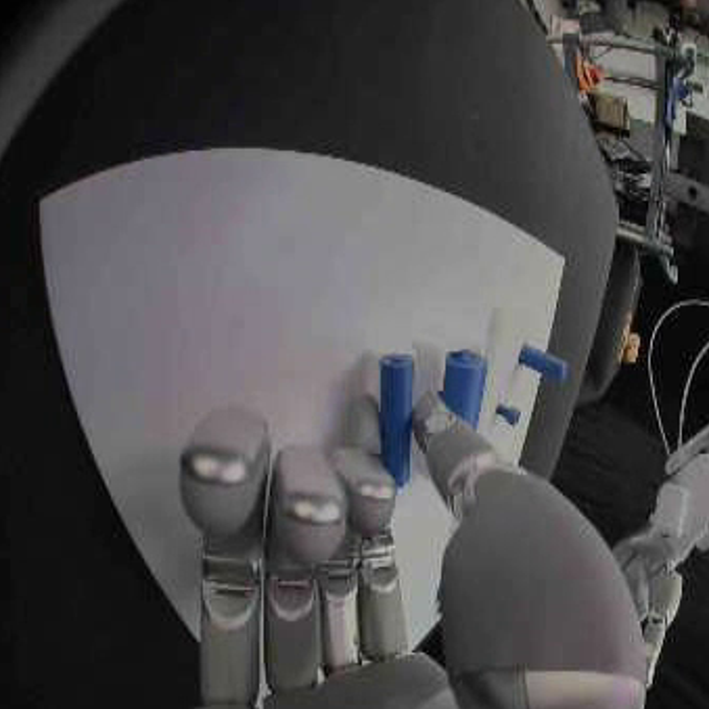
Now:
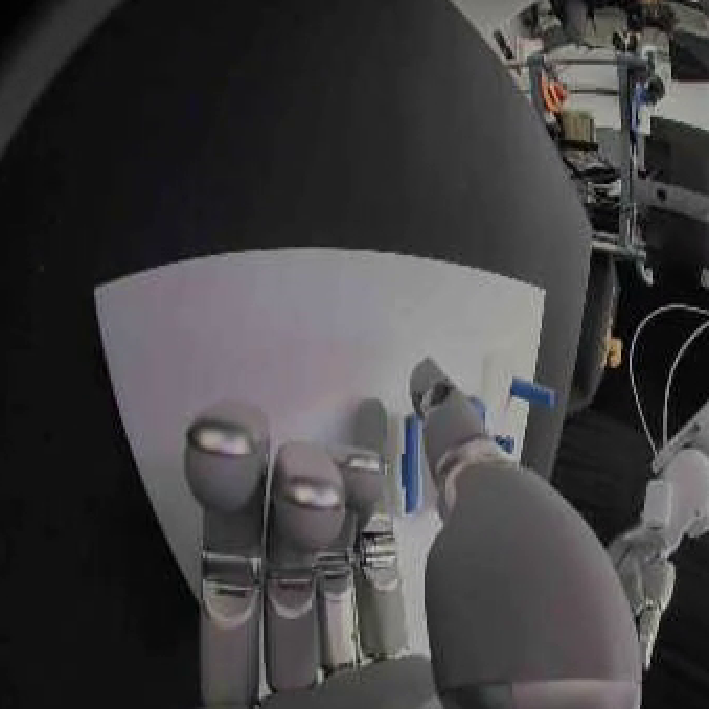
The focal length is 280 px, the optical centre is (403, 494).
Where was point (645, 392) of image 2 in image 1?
[661, 389]
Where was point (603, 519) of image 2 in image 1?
[611, 519]
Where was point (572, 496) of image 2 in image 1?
[577, 487]
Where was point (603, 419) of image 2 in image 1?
[615, 415]
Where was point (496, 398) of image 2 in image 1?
[503, 361]
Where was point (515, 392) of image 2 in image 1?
[525, 360]
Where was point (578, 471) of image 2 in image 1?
[586, 463]
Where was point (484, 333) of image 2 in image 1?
[494, 286]
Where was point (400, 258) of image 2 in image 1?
[397, 182]
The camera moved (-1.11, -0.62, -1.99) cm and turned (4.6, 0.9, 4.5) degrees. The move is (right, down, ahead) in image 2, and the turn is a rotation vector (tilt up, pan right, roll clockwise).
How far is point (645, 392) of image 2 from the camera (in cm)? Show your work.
Match in image 1: (661, 389)
Lens distortion: too large to triangulate
Depth ≈ 195.3 cm
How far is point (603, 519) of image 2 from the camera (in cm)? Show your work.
Match in image 1: (611, 519)
Lens distortion: too large to triangulate
Depth ≈ 129.3 cm
